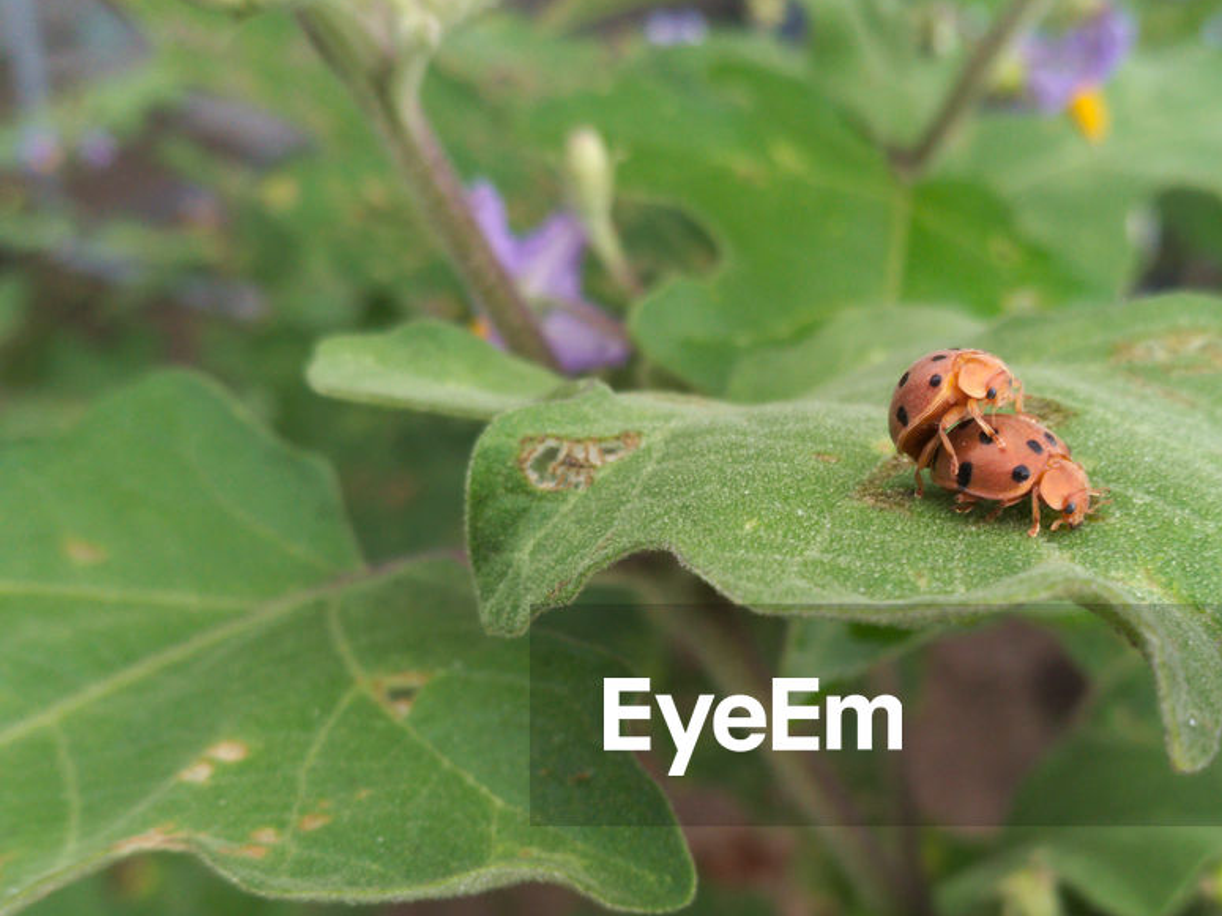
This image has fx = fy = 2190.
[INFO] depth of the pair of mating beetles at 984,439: 9.9 centimetres
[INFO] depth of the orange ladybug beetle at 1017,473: 9.9 centimetres
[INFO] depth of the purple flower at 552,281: 14.8 centimetres
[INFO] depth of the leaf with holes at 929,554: 9.4 centimetres
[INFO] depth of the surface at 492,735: 11.2 centimetres
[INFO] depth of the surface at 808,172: 16.1 centimetres
